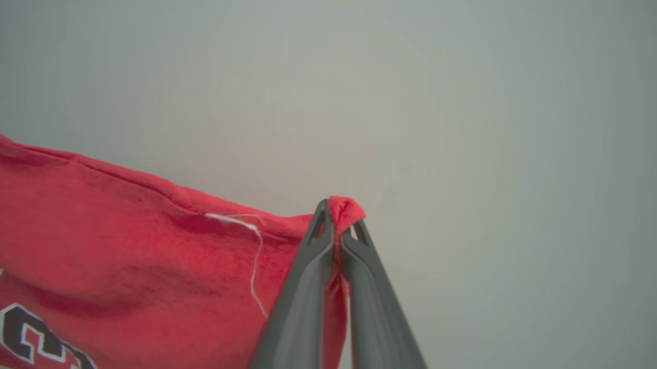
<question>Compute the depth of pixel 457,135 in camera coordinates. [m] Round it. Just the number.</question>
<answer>0.31</answer>
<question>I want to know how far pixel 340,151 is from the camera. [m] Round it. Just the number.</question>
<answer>0.33</answer>
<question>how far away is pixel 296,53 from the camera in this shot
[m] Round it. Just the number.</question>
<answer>0.31</answer>
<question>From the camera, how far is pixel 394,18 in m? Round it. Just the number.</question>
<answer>0.30</answer>
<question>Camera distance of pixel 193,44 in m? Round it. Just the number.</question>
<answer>0.31</answer>
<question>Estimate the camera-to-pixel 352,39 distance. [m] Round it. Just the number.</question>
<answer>0.31</answer>
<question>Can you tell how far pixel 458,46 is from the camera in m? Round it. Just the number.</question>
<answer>0.30</answer>
